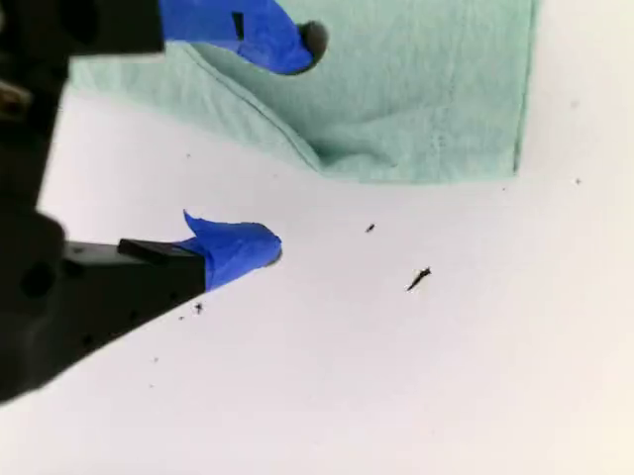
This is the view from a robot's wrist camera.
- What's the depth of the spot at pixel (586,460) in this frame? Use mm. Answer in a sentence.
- It's roughly 252 millimeters from the lens.
